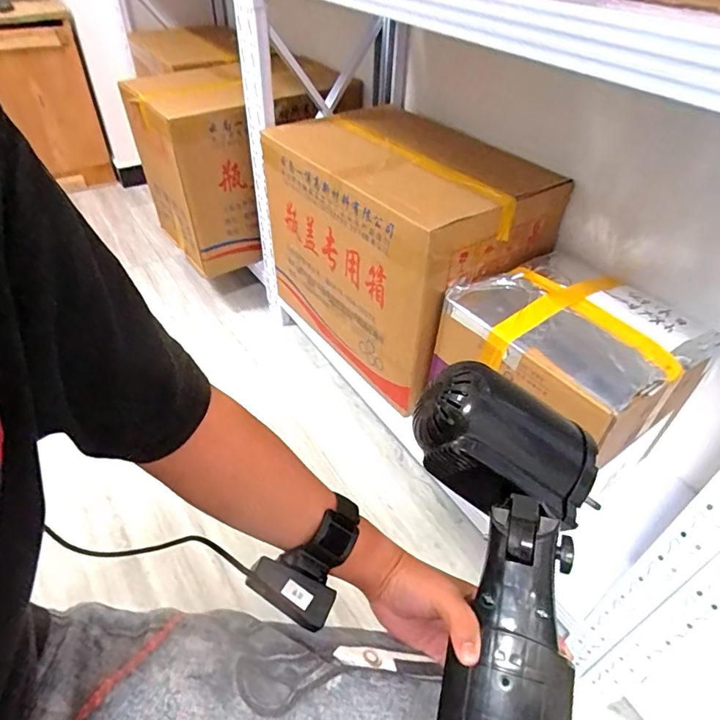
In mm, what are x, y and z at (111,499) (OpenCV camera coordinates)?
(-544, 306, 1082)

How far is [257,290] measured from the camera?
5.286 ft

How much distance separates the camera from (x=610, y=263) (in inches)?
40.66

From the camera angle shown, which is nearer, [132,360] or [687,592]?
[132,360]

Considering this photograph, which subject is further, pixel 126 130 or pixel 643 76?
pixel 126 130

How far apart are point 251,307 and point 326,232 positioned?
2.046ft

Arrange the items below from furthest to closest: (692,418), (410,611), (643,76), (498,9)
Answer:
(692,418)
(498,9)
(643,76)
(410,611)

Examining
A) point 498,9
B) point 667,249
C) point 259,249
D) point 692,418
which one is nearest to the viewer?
point 498,9

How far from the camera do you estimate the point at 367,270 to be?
0.96 metres

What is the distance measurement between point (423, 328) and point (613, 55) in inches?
21.94

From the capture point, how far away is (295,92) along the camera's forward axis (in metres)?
1.37

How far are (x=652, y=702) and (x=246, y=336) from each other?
130.6 cm

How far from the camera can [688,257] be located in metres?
0.87

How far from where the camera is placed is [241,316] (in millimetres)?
1599

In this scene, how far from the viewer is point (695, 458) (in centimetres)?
102.5

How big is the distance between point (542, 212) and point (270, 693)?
921mm

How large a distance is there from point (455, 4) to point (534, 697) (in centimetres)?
70.8

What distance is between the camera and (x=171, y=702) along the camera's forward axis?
332mm

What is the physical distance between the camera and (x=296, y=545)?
0.40 meters

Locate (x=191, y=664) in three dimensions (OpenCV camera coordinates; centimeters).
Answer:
(-12.1, 21.8, 35.4)

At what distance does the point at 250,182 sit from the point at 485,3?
0.90 metres

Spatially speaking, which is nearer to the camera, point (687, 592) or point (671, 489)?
point (687, 592)

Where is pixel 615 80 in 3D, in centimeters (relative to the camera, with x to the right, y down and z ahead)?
(25.0, -27.3, 48.3)
